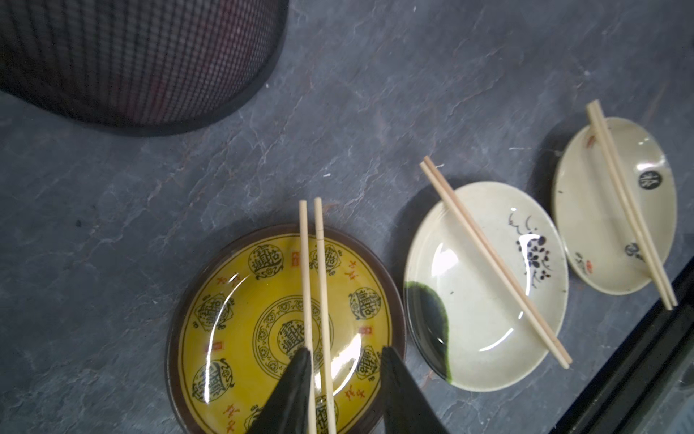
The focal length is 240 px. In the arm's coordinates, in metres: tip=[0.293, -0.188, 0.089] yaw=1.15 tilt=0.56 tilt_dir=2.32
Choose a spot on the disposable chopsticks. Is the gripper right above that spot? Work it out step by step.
Disposable chopsticks: at (322, 262)
Where the gripper would land: (320, 304)
Offset right in the image ≈ 0.000 m
Offset up in the image ≈ 0.026 m
Image right, in the arm's axes = (cos(yaw), sin(yaw)) = (cos(1.15), sin(1.15)) = (0.408, 0.913)
Image up, in the arm's axes = (-sin(yaw), cos(yaw)) = (-0.913, 0.408)
Move = offset right × image right + offset up × image up = 0.000 × (0.408, 0.913) + 0.026 × (-0.913, 0.408) = (-0.024, 0.011) m
Target = tip + move = (0.293, -0.188) + (-0.024, 0.011) = (0.269, -0.177) m
Length of the move = √((-0.024)² + 0.011²) = 0.026 m
Lined up (within 0.02 m)? 0.026 ≥ 0.02, so no
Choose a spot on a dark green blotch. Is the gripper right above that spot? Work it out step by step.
Dark green blotch: at (429, 323)
Where the gripper would land: (320, 304)
Offset right in the image ≈ 0.085 m
Offset up in the image ≈ -0.021 m
Image right, in the arm's axes = (cos(yaw), sin(yaw)) = (cos(1.15), sin(1.15)) = (0.408, 0.913)
Image up, in the arm's axes = (-sin(yaw), cos(yaw)) = (-0.913, 0.408)
Move = offset right × image right + offset up × image up = 0.085 × (0.408, 0.913) + (-0.021) × (-0.913, 0.408) = (0.054, 0.069) m
Target = tip + move = (0.293, -0.188) + (0.054, 0.069) = (0.347, -0.119) m
Length of the move = √(0.054² + 0.069²) = 0.088 m
Lined up (within 0.02 m)? 0.088 ≥ 0.02, so no
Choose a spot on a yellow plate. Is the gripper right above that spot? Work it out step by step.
Yellow plate: at (232, 300)
Where the gripper would land: (320, 304)
Offset right in the image ≈ -0.056 m
Offset up in the image ≈ 0.003 m
Image right, in the arm's axes = (cos(yaw), sin(yaw)) = (cos(1.15), sin(1.15)) = (0.408, 0.913)
Image up, in the arm's axes = (-sin(yaw), cos(yaw)) = (-0.913, 0.408)
Move = offset right × image right + offset up × image up = -0.056 × (0.408, 0.913) + 0.003 × (-0.913, 0.408) = (-0.026, -0.050) m
Target = tip + move = (0.293, -0.188) + (-0.026, -0.050) = (0.267, -0.238) m
Length of the move = √((-0.026)² + (-0.050)²) = 0.056 m
Lined up (within 0.02 m)? 0.056 ≥ 0.02, so no
